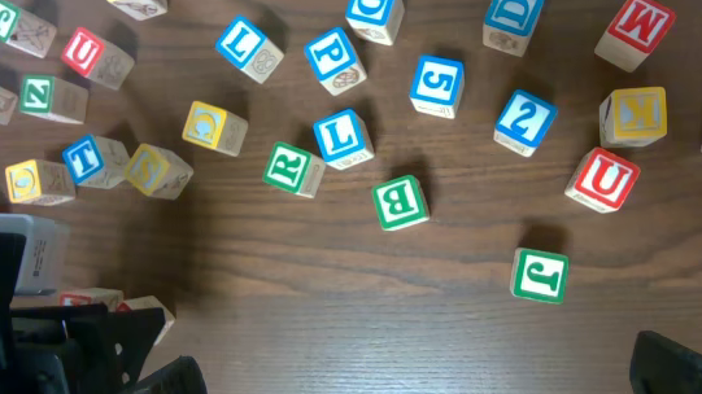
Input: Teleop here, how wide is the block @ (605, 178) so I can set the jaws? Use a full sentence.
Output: The width across the block @ (605, 178) works out to 1.3 inches.
